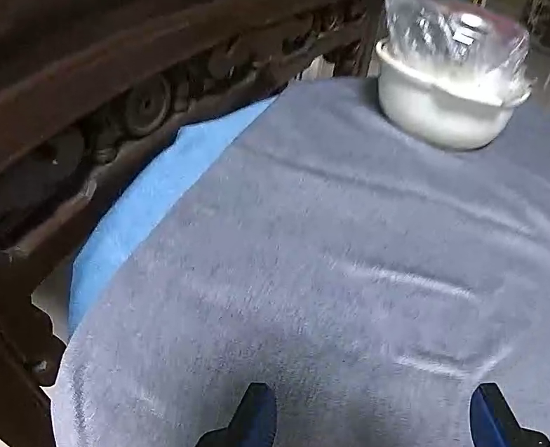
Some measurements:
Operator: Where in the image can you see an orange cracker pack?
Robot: Can't see any orange cracker pack.
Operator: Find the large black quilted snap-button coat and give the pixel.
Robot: Not in view.
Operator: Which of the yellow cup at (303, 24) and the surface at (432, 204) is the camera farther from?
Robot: Not in this picture.
